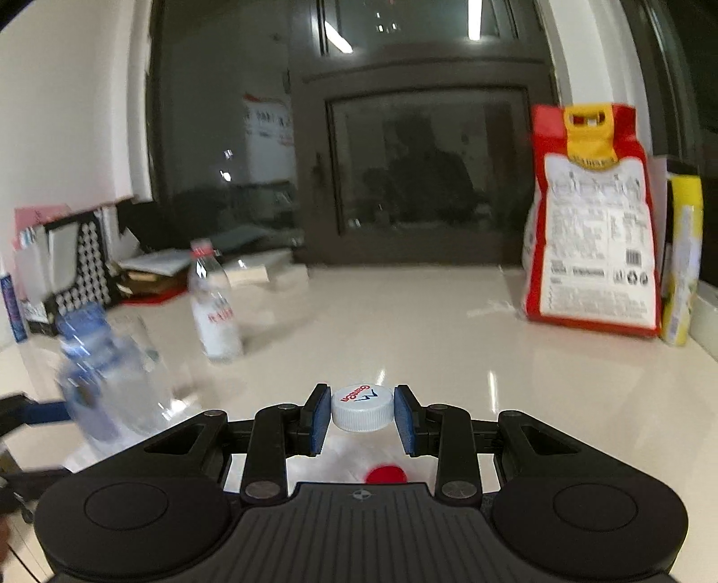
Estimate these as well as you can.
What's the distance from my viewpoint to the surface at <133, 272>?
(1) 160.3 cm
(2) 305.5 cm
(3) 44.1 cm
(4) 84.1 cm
4

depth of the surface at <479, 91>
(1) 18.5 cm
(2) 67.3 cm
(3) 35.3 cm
2

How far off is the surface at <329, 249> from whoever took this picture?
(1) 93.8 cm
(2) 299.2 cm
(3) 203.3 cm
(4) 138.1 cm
1

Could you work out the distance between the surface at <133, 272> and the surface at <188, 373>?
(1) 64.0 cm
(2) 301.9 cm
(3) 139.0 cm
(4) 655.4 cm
1

